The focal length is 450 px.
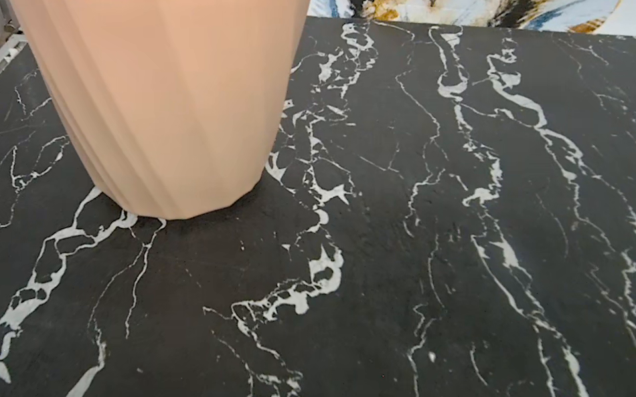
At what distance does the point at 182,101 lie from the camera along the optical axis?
16.3 centimetres

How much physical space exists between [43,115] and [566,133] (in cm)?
33.7

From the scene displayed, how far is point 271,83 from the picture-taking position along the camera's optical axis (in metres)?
0.190

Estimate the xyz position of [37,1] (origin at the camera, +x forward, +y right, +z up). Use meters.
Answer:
(0.132, -0.092, 0.062)

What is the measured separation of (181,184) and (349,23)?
0.257m

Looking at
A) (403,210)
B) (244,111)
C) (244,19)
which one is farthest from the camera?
(403,210)

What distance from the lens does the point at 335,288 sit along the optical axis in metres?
0.215

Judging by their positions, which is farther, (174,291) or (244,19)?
(174,291)

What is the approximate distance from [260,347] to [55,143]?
17.7cm

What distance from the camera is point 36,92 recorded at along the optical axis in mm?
282

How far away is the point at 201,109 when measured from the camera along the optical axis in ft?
0.559

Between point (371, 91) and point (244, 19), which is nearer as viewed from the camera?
point (244, 19)

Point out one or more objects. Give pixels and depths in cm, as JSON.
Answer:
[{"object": "peach pot", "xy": [163, 76], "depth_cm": 15.2}]

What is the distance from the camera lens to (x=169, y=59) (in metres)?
0.149

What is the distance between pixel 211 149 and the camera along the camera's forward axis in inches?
7.49

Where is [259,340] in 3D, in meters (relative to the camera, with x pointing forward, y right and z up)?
(0.189, -0.026, -0.057)

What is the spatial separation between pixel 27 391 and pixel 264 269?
0.113 m

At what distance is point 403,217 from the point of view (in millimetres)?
254
